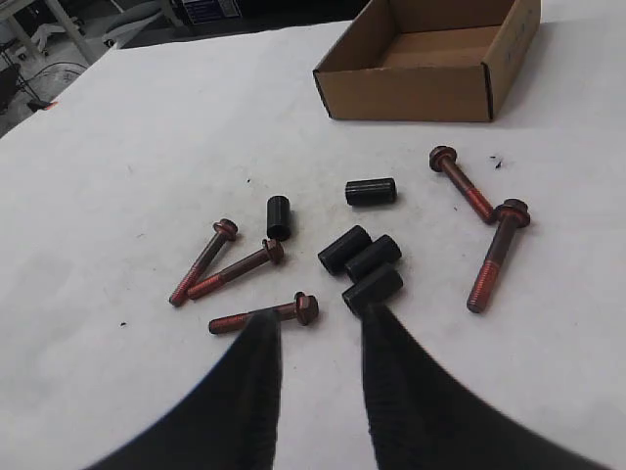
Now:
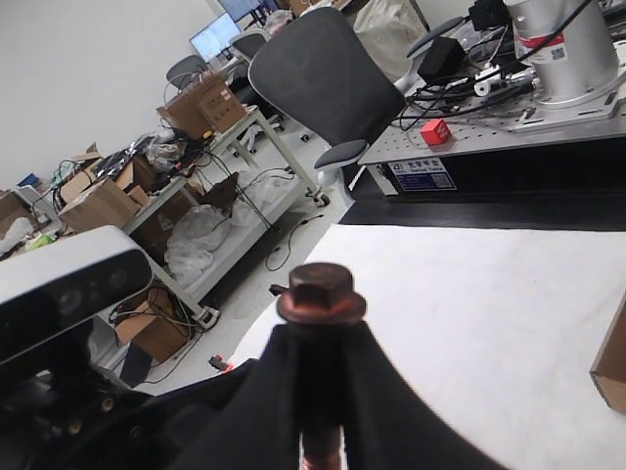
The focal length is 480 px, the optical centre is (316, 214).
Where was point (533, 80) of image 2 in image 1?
out of view
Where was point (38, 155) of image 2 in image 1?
out of view
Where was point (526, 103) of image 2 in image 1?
out of view
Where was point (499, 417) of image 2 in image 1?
[242, 140]
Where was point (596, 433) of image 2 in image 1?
[317, 129]
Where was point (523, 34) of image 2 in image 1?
out of view
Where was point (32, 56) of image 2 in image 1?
out of view
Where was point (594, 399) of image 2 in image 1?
[320, 112]
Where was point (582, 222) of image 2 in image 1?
[339, 20]
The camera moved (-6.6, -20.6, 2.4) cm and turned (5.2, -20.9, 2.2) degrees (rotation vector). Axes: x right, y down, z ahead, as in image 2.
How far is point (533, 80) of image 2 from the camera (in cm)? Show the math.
In image 1: out of view, so can't triangulate
Depth ≈ 67.9 cm
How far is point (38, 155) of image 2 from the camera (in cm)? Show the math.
In image 1: out of view, so can't triangulate
Depth ≈ 296.8 cm
